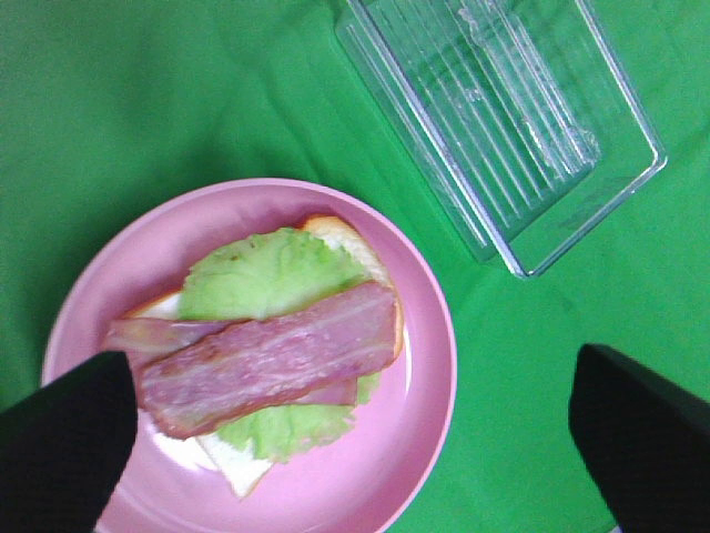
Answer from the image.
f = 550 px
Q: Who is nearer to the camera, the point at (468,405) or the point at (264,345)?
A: The point at (264,345).
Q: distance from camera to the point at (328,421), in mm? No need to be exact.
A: About 290 mm.
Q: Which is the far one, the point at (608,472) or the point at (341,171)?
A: The point at (341,171).
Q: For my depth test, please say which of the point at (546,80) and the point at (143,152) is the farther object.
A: The point at (546,80).
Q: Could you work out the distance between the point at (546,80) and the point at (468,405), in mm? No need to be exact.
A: About 221 mm.
